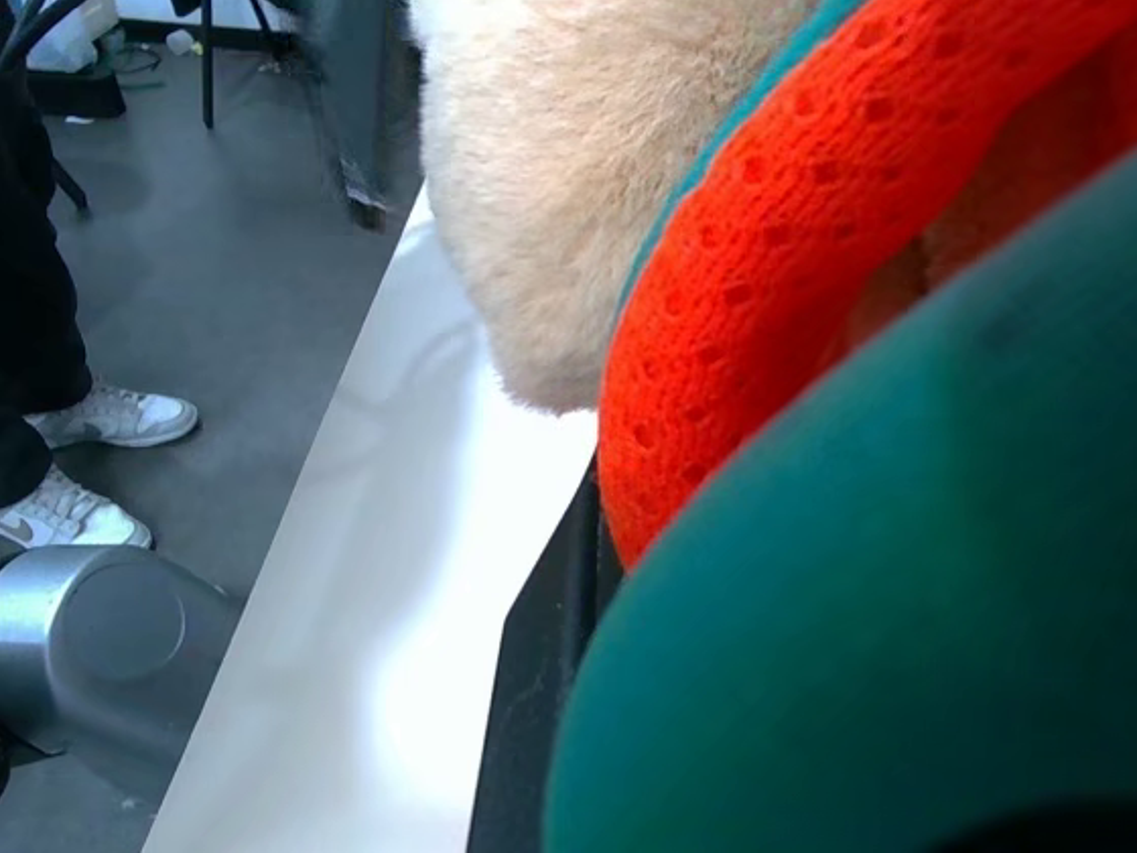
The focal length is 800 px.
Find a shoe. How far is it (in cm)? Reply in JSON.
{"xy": [120, 417], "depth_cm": 111.0}
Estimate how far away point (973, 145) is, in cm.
6.3
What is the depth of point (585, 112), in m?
0.07
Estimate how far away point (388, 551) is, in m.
0.32
